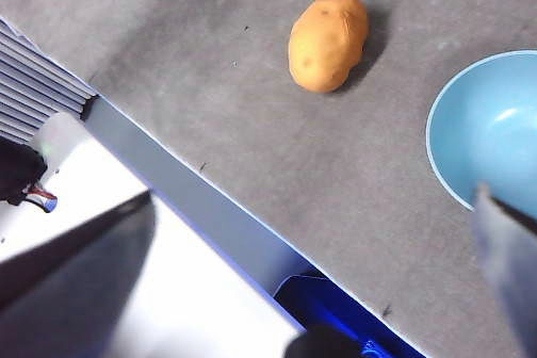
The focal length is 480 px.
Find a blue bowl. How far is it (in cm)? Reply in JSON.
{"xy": [531, 124], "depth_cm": 36.4}
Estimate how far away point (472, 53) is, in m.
0.409
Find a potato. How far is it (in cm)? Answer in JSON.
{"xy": [329, 35], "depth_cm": 40.8}
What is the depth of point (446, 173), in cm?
33.0
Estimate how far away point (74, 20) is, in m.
0.655
